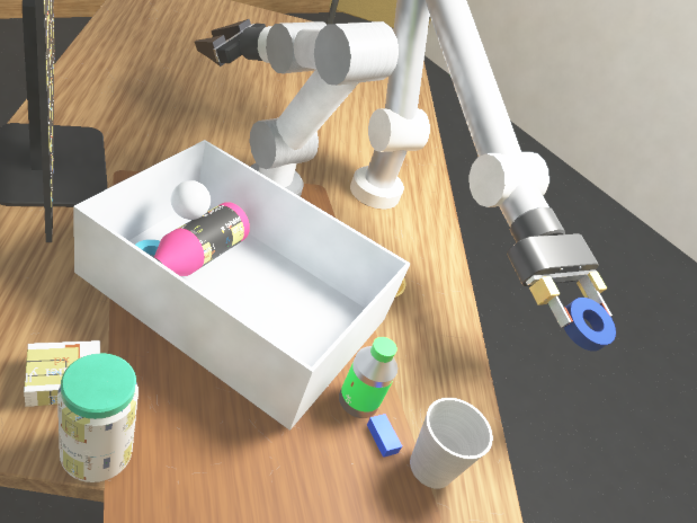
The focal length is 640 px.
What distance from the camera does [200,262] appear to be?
0.889m

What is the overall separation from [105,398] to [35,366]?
0.176 m

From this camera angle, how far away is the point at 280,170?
1077mm

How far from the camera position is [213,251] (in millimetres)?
909

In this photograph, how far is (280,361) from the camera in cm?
73.8

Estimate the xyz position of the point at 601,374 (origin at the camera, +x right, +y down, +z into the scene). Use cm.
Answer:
(94.6, 42.3, 245.1)

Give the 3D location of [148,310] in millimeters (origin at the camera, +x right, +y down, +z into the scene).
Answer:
(-265, 65, 830)

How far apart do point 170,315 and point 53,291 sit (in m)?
0.179

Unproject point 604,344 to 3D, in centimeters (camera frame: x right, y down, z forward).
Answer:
(31.3, 10.1, 80.3)

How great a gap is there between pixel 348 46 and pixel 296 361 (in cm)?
41.3

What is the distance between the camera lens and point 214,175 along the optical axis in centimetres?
101.6

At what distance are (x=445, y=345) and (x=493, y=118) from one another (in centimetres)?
34.2

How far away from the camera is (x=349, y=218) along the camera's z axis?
45.42 inches

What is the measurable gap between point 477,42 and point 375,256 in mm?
353

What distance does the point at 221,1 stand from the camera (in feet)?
5.634

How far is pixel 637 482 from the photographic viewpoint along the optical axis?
2.118 metres

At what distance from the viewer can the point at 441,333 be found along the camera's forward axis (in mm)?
1001
